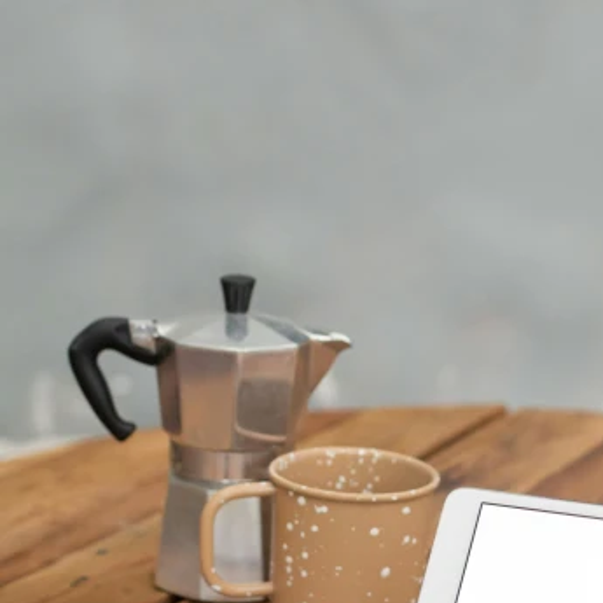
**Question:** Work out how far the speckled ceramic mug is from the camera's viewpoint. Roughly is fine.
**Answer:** 1.2 m

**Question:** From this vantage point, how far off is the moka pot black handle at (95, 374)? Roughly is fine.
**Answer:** 1.3 m

